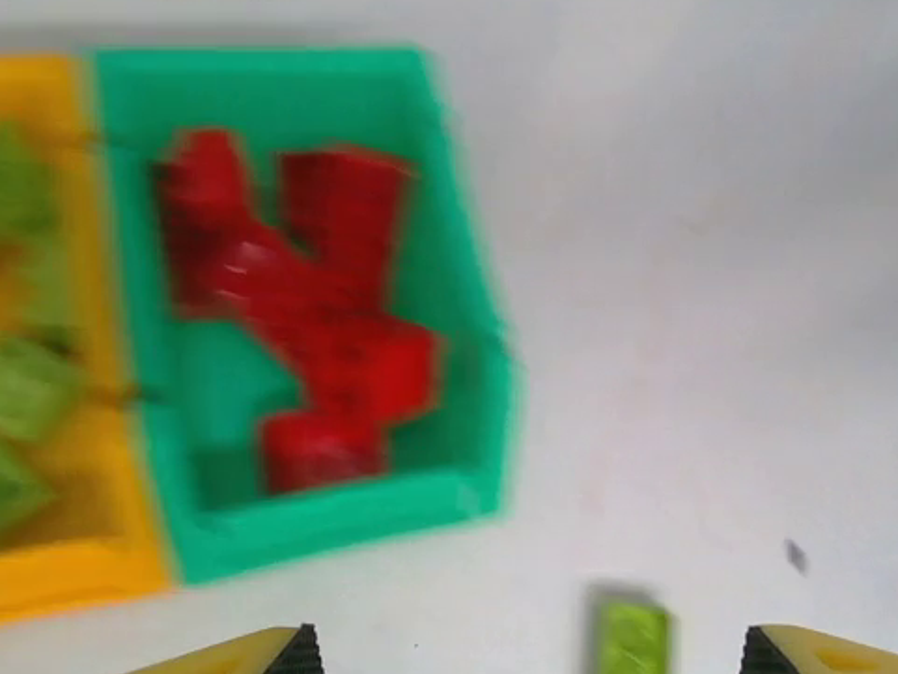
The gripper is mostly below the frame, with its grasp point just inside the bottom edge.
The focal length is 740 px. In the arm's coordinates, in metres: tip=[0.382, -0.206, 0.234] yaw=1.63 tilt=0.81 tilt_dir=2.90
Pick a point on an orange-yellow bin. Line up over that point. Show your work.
Orange-yellow bin: at (30, 577)
Where the gripper would land: (371, 643)
Gap right in the image ≈ -0.112 m
Gap up in the image ≈ 0.022 m
Image right, in the arm's axes = (cos(yaw), sin(yaw)) = (cos(1.63), sin(1.63)) = (-0.059, 0.998)
Image up, in the arm's axes = (-sin(yaw), cos(yaw)) = (-0.998, -0.059)
Move = gap right × image right + gap up × image up = -0.112 × (-0.059, 0.998) + 0.022 × (-0.998, -0.059) = (-0.015, -0.113) m
Goal = tip + move = (0.382, -0.206) + (-0.015, -0.113) = (0.367, -0.319) m
Length of the move = √((-0.015)² + (-0.113)²) = 0.114 m
Lined up before the move (within 0.02 m)? 0.114 ≥ 0.02, so no
